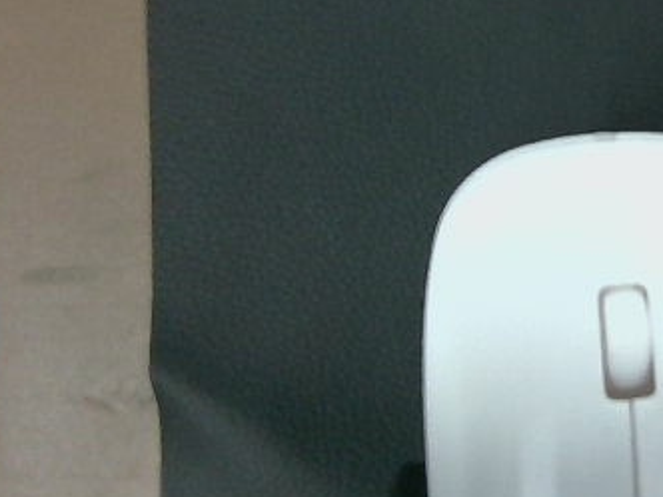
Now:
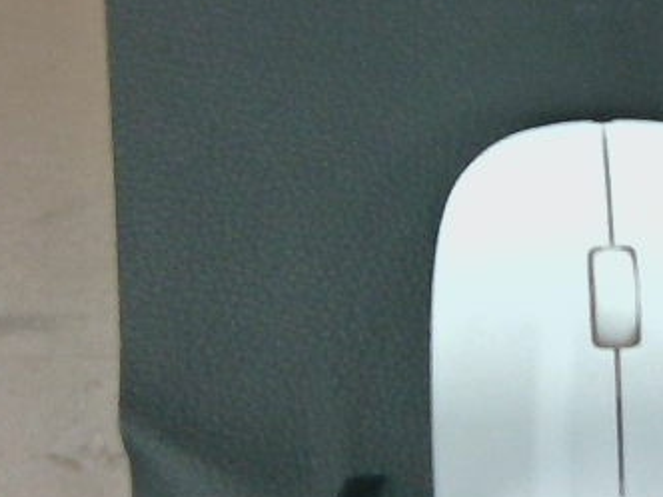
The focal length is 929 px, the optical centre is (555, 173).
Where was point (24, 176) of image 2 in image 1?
[68, 139]
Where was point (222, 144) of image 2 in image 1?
[250, 111]
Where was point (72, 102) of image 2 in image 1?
[113, 72]
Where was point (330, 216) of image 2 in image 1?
[347, 178]
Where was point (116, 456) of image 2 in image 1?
[146, 399]
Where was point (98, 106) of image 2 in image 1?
[137, 75]
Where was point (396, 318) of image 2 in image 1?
[407, 274]
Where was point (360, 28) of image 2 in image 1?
[377, 6]
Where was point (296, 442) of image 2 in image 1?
[313, 388]
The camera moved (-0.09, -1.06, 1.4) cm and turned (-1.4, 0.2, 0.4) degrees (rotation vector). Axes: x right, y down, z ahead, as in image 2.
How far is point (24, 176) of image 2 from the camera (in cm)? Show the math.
In image 1: (68, 139)
Lens distortion: small
Without the rotation = (68, 139) rotated by (1.4, -0.2, -0.4) degrees = (63, 120)
Shift in y = 120 − 176 = -56 px
Pixels from centre = 120 − 173 = -53 px
Depth = (focal length × move down − pixels from centre × move ahead) / shift = (929 × (-1.06) − (-53) × 1.4) / (-56) = (-984.74 − (-74.2)) / (-56) = -910.54 / (-56) = 16.3 cm
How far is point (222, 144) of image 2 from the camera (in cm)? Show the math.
In image 1: (250, 111)
Lens distortion: small
Without the rotation = (250, 111) rotated by (1.4, -0.2, -0.4) degrees = (245, 90)
Shift in y = 90 − 144 = -54 px
Pixels from centre = 90 − 173 = -83 px
Depth = (focal length × move down − pixels from centre × move ahead) / shift = (929 × (-1.06) − (-83) × 1.4) / (-54) = (-984.74 − (-116.2)) / (-54) = -868.54 / (-54) = 16.1 cm
